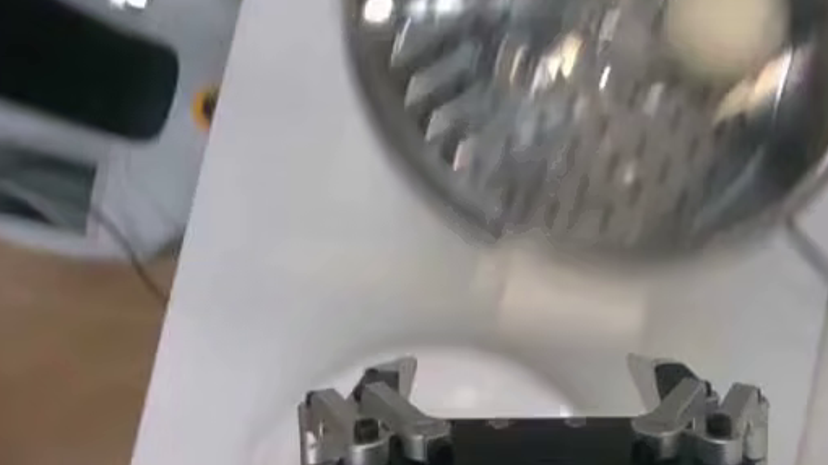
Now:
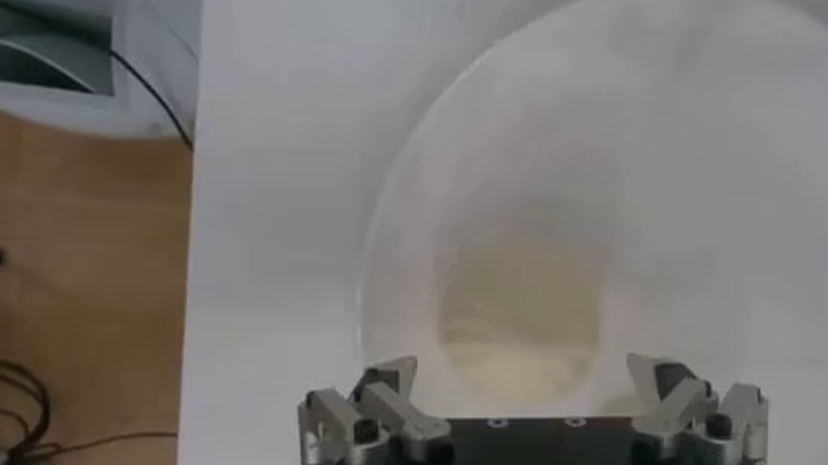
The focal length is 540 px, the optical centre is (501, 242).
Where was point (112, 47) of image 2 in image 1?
[91, 198]
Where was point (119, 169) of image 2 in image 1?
[78, 274]
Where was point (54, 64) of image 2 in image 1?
[35, 203]
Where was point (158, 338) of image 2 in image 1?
[88, 427]
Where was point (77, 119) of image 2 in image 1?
[50, 246]
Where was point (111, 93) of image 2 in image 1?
[85, 231]
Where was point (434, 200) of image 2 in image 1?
[290, 455]
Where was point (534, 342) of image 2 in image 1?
out of view
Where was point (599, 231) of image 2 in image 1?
out of view
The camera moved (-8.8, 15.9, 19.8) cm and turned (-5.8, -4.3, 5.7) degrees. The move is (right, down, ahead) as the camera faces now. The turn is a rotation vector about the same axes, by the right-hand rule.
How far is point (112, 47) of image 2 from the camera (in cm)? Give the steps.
Same point in image 1: (91, 198)
Lens distortion: small
Without the rotation = (91, 198) rotated by (5.8, 4.3, -5.7) degrees = (143, 184)
Parallax in y = 184 - 47 = 137 px
Pixels from centre = 184 - 242 = -58 px
Depth = (focal length * move down - pixels from centre * move ahead) / parallax = (540 * 15.9 - (-58) * 19.8) / 137 = (8586 - (-1148.4)) / 137 = 9734.4 / 137 = 71.1 cm
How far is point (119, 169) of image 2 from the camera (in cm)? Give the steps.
Same point in image 1: (78, 274)
Lens distortion: small
Without the rotation = (78, 274) rotated by (5.8, 4.3, -5.7) degrees = (144, 257)
Parallax in y = 257 - 169 = 88 px
Pixels from centre = 257 - 242 = 15 px
Depth = (focal length * move down - pixels from centre * move ahead) / parallax = (540 * 15.9 - 15 * 19.8) / 88 = (8586 - 297) / 88 = 8289 / 88 = 94.2 cm
